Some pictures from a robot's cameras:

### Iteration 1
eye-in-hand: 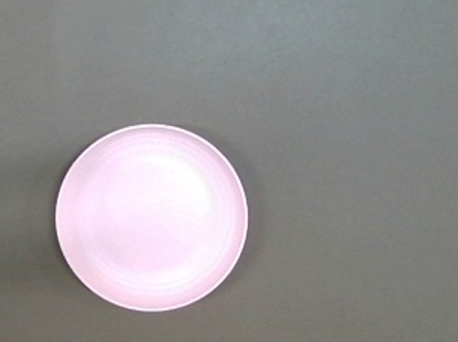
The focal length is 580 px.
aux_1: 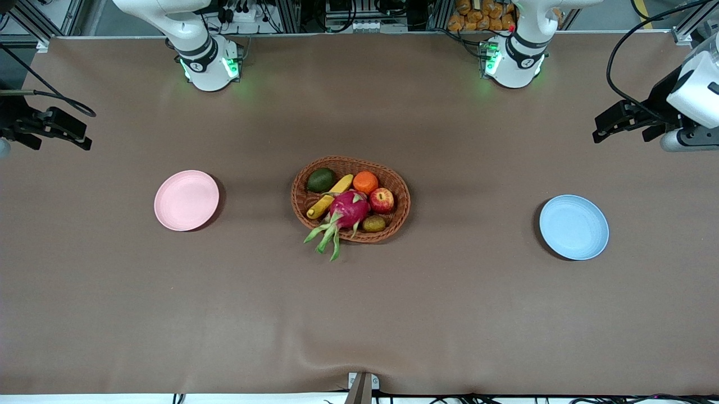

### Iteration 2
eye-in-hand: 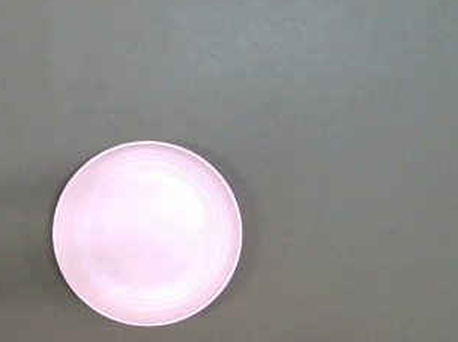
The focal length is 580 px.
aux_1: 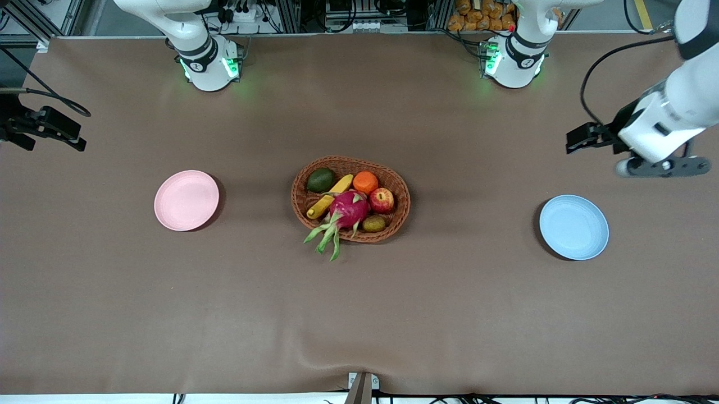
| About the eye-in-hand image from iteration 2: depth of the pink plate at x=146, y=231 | 61.5cm |
